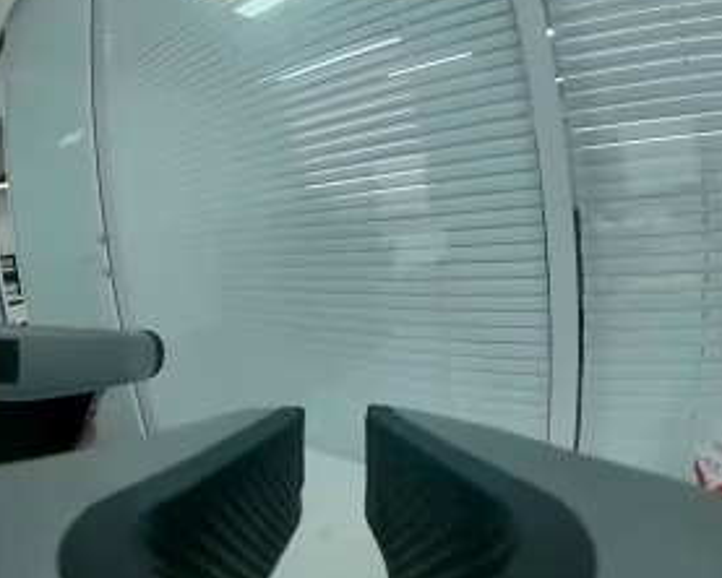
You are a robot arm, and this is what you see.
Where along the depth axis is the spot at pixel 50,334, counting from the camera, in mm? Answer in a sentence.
The spot at pixel 50,334 appears at a camera distance of 131 mm.

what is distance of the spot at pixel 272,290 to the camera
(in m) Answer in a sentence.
The distance from the camera to the spot at pixel 272,290 is 0.728 m.

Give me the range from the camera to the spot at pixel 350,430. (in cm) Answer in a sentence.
The spot at pixel 350,430 sits 71.9 cm from the camera.

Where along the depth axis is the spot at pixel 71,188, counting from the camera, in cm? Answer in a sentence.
Along the camera's viewing axis, the spot at pixel 71,188 is 105.7 cm out.

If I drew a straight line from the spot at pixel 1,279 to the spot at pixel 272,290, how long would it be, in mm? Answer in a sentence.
Between the spot at pixel 1,279 and the spot at pixel 272,290, the distance is 2282 mm.

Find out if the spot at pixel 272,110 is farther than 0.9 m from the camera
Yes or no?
no

